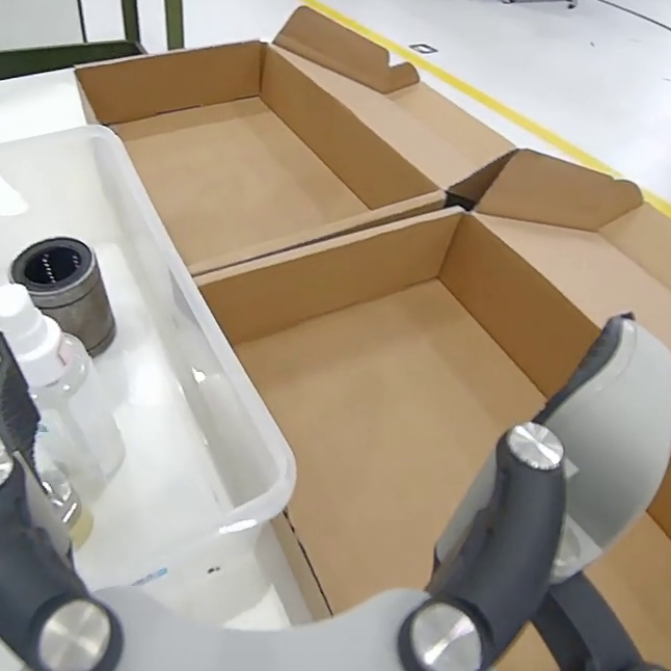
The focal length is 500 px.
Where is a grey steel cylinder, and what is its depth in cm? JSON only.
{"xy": [80, 310], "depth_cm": 30.9}
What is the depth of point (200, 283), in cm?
30.4
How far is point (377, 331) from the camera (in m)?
0.374
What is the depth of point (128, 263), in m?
0.408
